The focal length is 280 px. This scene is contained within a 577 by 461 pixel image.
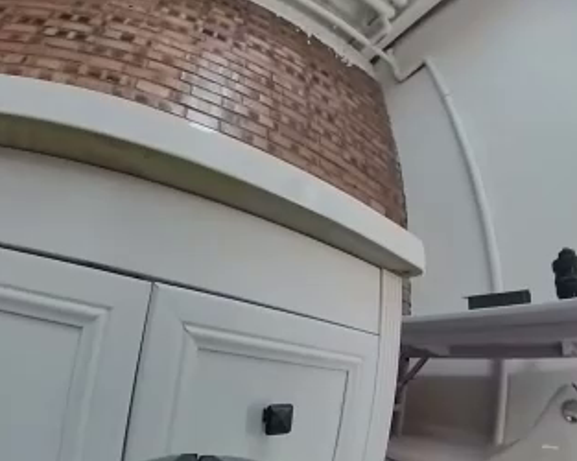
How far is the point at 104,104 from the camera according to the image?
0.663 feet

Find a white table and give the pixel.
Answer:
(537,325)

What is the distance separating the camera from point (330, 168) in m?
1.229

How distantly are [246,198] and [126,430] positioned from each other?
9.30 inches

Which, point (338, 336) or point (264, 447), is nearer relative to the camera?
point (264, 447)

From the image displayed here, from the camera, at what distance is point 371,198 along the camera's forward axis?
4.404ft

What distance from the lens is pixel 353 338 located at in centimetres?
32.9

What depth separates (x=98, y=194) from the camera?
0.207m

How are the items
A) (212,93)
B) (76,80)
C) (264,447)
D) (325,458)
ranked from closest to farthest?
(264,447) < (325,458) < (76,80) < (212,93)

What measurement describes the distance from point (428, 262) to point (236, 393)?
4.268 feet

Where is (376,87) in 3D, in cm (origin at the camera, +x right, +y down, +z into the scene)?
(58.4, -90.9, 186.4)

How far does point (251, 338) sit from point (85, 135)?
229 mm

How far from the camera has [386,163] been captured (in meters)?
1.537

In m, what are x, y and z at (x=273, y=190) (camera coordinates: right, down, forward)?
(-0.013, -0.037, 0.274)

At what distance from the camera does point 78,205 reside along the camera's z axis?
193 mm

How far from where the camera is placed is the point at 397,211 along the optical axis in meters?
1.455

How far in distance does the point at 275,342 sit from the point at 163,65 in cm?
105.1

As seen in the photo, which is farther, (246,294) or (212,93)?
(212,93)
